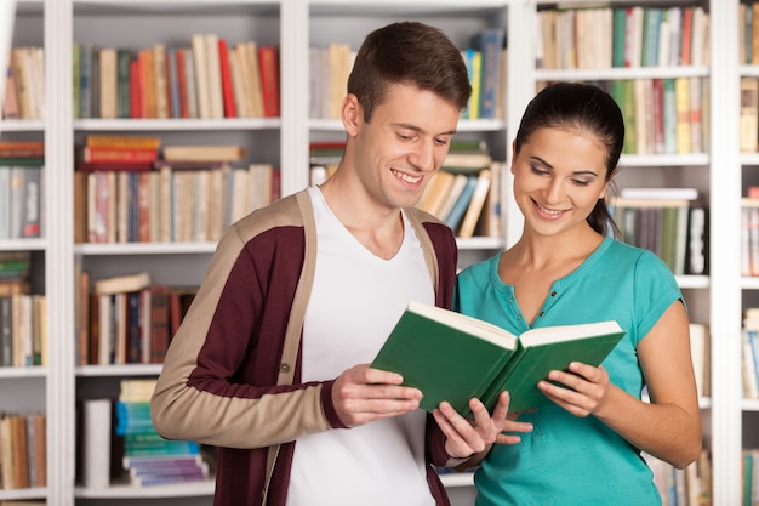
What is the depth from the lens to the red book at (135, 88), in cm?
354.1
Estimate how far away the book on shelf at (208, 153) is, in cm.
356.6
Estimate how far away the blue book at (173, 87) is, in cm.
353.9
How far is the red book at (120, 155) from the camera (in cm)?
352.9
